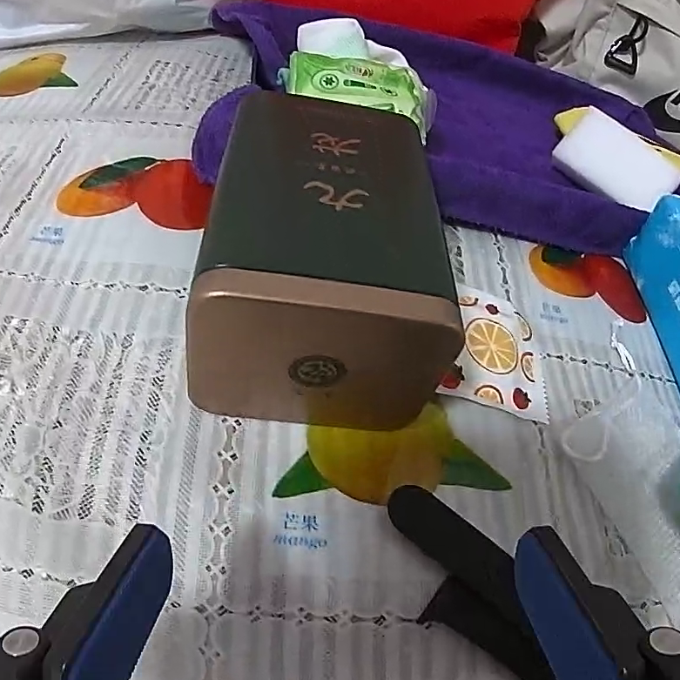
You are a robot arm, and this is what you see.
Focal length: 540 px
Question: Given that the small green wipes pack won't move, must the purple towel located at <518, 153> go left or right to reach it?
A. right
B. left
Answer: B

Question: Toward the white sponge: does the dark tin located at <323, 274> go closer to the camera or farther from the camera?
A. closer
B. farther
Answer: B

Question: Going from the dark tin located at <323, 274> to the purple towel located at <518, 153>, what are the camera-frame left/right, up/down and forward/back distances?
A. right 12.8 centimetres, down 13.4 centimetres, forward 18.8 centimetres
B. left 12.8 centimetres, down 13.4 centimetres, forward 18.8 centimetres
C. left 12.8 centimetres, up 13.4 centimetres, forward 18.8 centimetres
D. right 12.8 centimetres, up 13.4 centimetres, forward 18.8 centimetres
Answer: D

Question: Is the dark tin located at <323, 274> too wide to fit between gripper fingers opened all the way to 4.3 centimetres?
A. Yes
B. No
Answer: A

Question: Where is the dark tin located at <323, 274> relative to the white sponge in the image, left or right?
A. right
B. left
Answer: B

Question: Seen from the camera, does the dark tin located at <323, 274> have to move closer or farther to get over to the small green wipes pack?
A. closer
B. farther
Answer: B

Question: Should the white sponge go down or up in the frame in order to reach the dark tin located at <323, 274>?
A. up
B. down
Answer: B

Question: To get to the dark tin located at <323, 274>, what vertical direction in the photo does the small green wipes pack need to move in?
A. up
B. down
Answer: B

